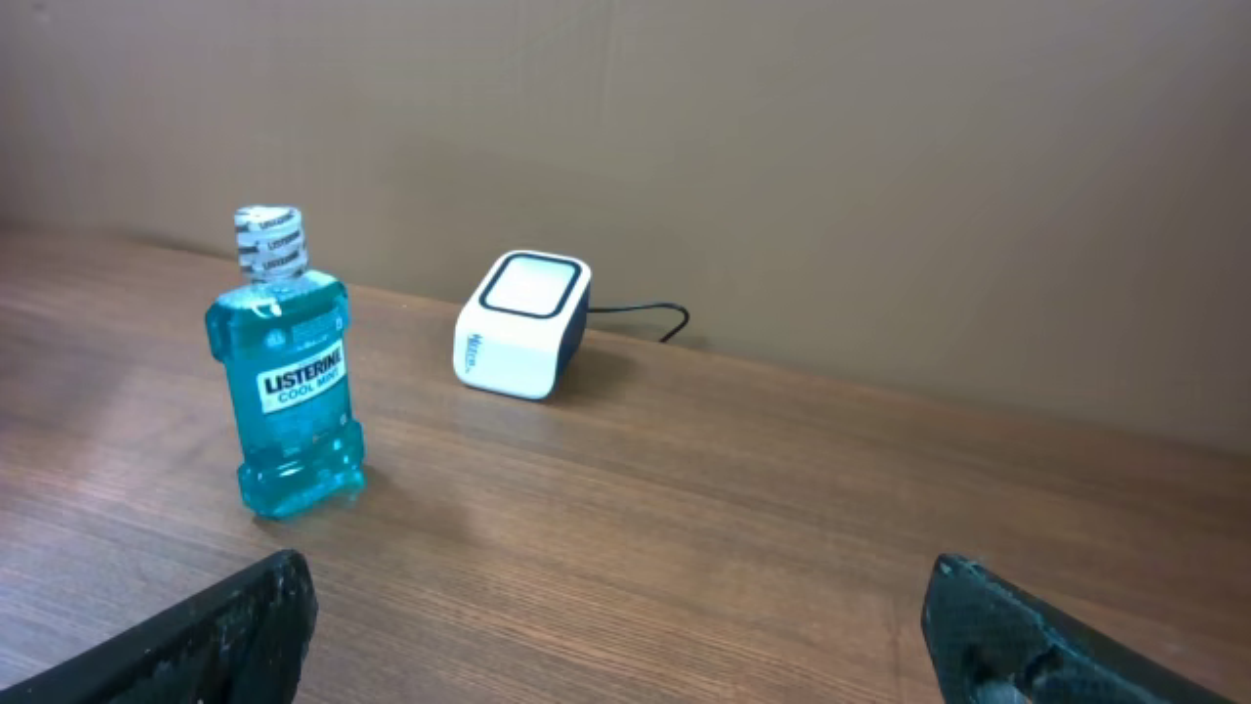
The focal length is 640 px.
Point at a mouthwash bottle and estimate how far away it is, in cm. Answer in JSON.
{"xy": [276, 321], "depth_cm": 32.4}
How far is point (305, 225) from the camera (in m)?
0.73
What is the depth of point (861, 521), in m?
0.42
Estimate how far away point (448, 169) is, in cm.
66.2
